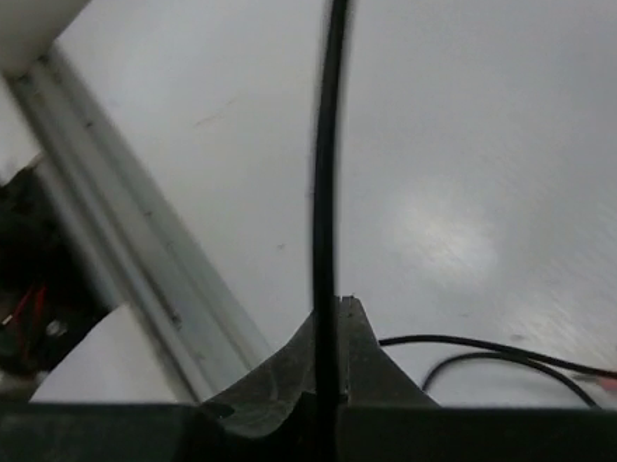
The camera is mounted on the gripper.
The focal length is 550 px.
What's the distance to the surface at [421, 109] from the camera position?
About 34.7 cm.

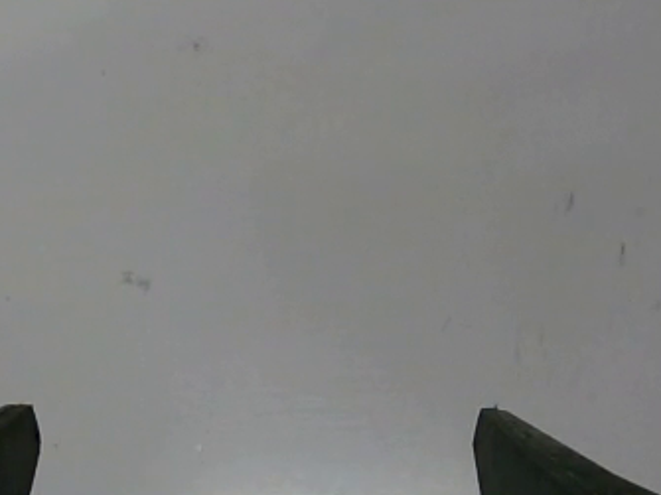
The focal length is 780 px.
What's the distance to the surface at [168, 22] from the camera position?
About 55.3 cm.

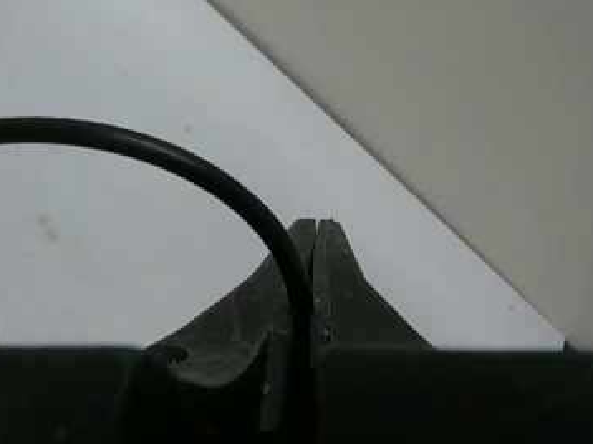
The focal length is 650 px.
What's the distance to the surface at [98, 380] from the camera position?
About 3.5 cm.

